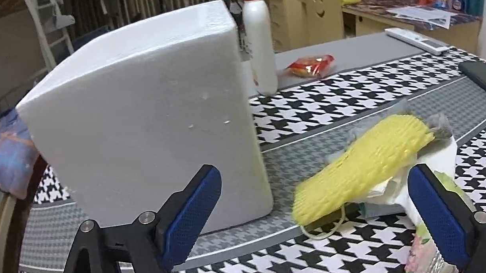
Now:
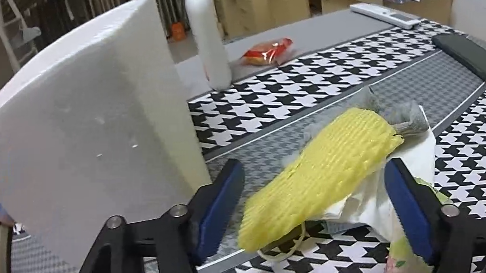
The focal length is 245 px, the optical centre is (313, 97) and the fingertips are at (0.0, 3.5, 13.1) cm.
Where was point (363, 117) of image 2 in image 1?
[402, 120]
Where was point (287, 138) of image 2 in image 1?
[331, 140]
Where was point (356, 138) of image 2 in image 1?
[396, 136]
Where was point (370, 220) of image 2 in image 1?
[404, 203]
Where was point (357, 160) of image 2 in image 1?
[398, 150]
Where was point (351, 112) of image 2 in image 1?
[391, 118]
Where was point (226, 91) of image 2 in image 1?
[273, 96]
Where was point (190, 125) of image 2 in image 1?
[250, 119]
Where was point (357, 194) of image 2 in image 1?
[396, 178]
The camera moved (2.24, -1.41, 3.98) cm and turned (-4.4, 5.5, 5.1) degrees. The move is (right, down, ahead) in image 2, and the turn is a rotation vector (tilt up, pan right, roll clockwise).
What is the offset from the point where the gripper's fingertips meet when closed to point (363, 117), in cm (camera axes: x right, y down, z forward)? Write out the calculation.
Same point in image 1: (402, 120)
Lens distortion: small
Corrected for the turn = (402, 120) rotated by (4.4, -5.5, -5.1) degrees = (377, 94)
Disparity in y = 94 - 117 = -23 px
Pixels from centre = 94 - 97 = -3 px
Depth = (focal length * move down - pixels from centre * move ahead) / disparity = (245 * (-1.41) - (-3) * 3.98) / (-23) = (-345.45 - (-11.94)) / (-23) = -333.51 / (-23) = 14.5 cm
Right of the camera = (x - centre x) * depth / focal length = (363 - 313) * 14.5 / 245 = 3.0 cm
Down from the camera = (y - centre y) * depth / focal length = (117 - 97) * 14.5 / 245 = 1.2 cm
From the fingertips = (right, down, depth) - fingertips = (3.0, 1.2, 14.5) - (0.0, 3.5, 13.1) = (3.0, -2.3, 1.4) cm
Between the fingers? no
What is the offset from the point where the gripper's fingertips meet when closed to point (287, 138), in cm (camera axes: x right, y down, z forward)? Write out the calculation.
Same point in image 1: (331, 140)
Lens distortion: small
Corrected for the turn = (331, 140) rotated by (4.4, -5.5, -5.1) degrees = (310, 120)
Disparity in x = 310 - 287 = 23 px
Pixels from centre = 310 - 313 = -3 px
Depth = (focal length * move right - pixels from centre * move ahead) / disparity = (245 * 2.24 - (-3) * 3.98) / 23 = (548.8 - (-11.94)) / 23 = 560.74 / 23 = 24.4 cm
Right of the camera = (x - centre x) * depth / focal length = (287 - 313) * 24.4 / 245 = -2.6 cm
Down from the camera = (y - centre y) * depth / focal length = (138 - 97) * 24.4 / 245 = 4.1 cm
From the fingertips = (right, down, depth) - fingertips = (-2.6, 4.1, 24.4) - (0.0, 3.5, 13.1) = (-2.6, 0.6, 11.3) cm
Between the fingers? no
